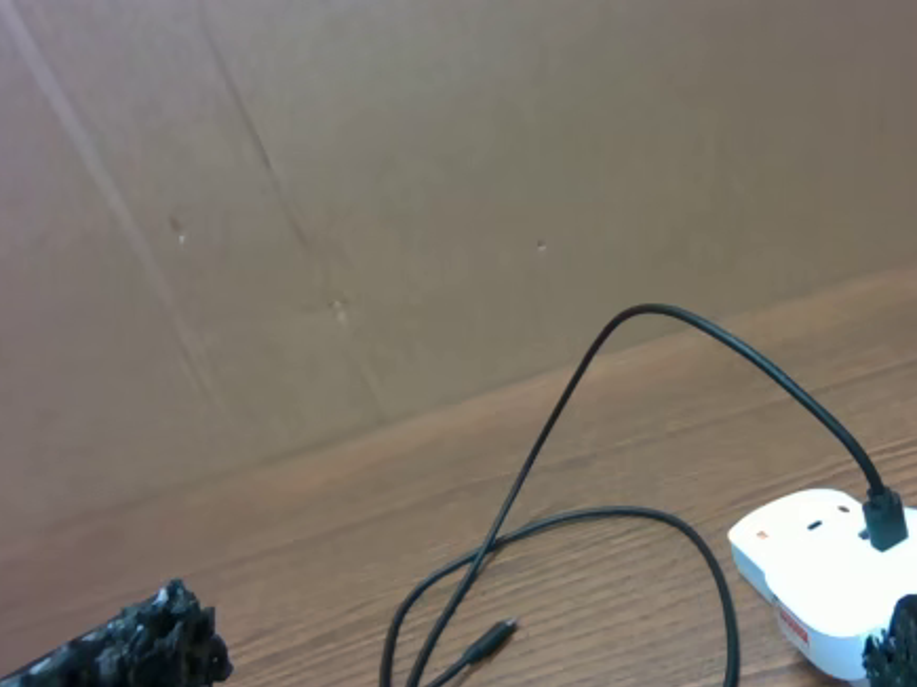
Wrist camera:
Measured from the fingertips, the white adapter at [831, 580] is 0.203 m away.
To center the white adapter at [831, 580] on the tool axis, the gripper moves 0.105 m to the right and 0.109 m down.
